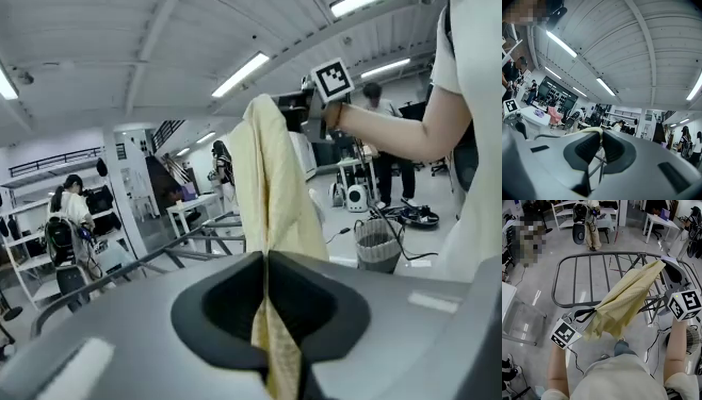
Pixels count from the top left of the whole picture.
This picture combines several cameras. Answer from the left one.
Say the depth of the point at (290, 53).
1.91 m
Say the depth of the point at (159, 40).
1.22 m
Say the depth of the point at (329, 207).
2.77 m
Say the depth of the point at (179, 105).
3.19 m
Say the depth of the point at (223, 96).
3.25 m
